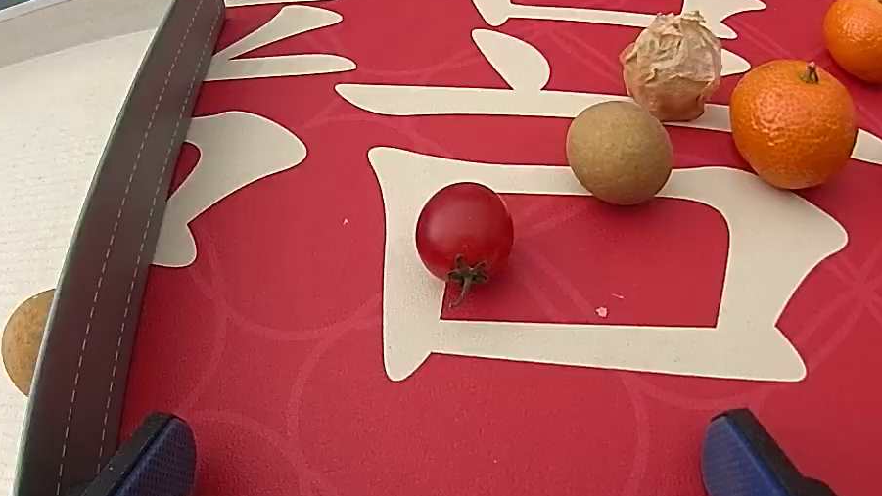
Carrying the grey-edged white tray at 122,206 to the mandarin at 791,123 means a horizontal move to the right in the frame.
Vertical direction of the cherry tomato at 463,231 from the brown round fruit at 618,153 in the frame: down
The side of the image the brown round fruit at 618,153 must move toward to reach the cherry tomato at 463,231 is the left.
